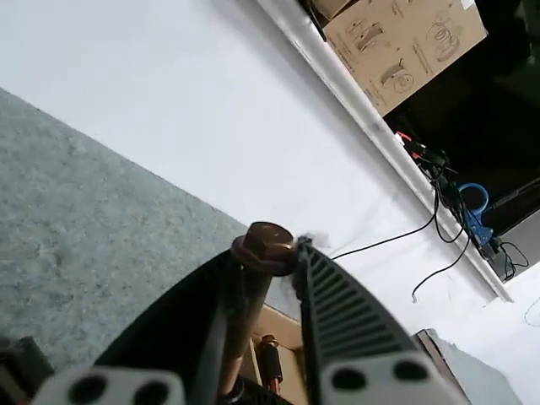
The distance from the camera to the point at [442, 331] is 1.138 metres.
The distance from the camera to the point at [361, 123] is 0.551 metres.
The distance from the camera to the point at [358, 122] is 0.549 metres.
The distance from the camera to the point at [415, 60] is 0.558 metres.
